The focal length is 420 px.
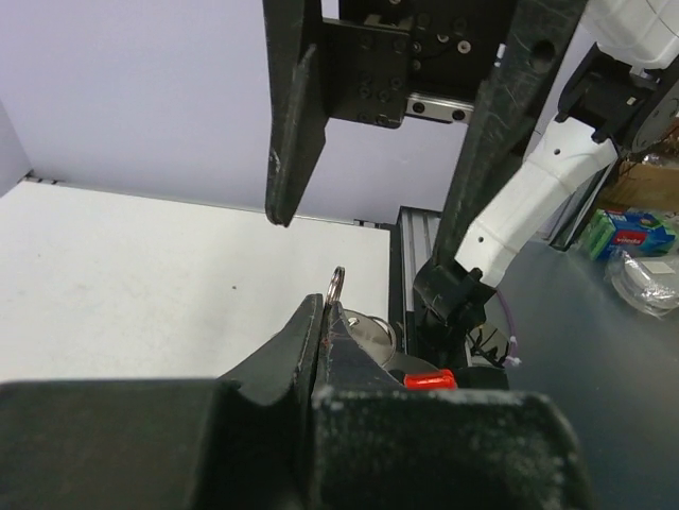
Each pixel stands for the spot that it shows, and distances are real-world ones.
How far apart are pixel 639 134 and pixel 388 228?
447 mm

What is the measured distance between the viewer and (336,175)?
77.9 centimetres

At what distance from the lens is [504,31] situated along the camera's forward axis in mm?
159

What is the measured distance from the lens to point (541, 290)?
2.274 ft

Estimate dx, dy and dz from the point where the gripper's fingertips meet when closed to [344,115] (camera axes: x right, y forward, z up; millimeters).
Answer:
(8, 46, 85)

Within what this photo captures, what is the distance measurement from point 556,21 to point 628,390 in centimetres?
60.1

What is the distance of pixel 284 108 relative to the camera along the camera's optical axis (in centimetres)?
15.7

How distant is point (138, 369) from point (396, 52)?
49.3cm

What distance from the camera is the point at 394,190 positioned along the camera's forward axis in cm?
79.0

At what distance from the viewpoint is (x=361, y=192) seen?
0.799 m

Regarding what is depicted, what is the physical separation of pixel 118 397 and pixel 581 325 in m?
0.736

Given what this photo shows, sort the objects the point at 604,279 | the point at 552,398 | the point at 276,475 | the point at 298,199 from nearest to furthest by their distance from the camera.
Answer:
the point at 276,475 < the point at 298,199 < the point at 552,398 < the point at 604,279

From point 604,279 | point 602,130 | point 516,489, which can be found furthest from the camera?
point 604,279

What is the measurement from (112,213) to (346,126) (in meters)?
0.439

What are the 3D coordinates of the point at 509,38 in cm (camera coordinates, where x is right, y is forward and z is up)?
(5.7, 13.5, 7.2)

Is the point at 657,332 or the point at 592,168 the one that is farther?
the point at 657,332

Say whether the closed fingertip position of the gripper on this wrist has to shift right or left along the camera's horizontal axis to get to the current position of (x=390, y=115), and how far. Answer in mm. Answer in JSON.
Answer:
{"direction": "right", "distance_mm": 29}

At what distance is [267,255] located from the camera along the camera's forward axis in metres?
0.692

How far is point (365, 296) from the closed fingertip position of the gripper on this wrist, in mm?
499

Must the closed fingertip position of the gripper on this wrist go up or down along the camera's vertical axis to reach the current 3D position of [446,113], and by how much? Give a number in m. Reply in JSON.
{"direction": "up", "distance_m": 0.082}

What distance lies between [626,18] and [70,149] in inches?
34.31

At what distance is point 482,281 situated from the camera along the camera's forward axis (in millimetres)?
471

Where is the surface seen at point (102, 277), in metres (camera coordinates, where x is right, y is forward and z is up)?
(-0.353, 0.622, -0.027)

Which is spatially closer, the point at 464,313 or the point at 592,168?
the point at 592,168

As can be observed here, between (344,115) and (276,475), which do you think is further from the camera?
(344,115)

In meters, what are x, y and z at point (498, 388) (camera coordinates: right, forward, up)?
(0.211, 0.544, -0.168)

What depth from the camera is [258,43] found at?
63.6cm
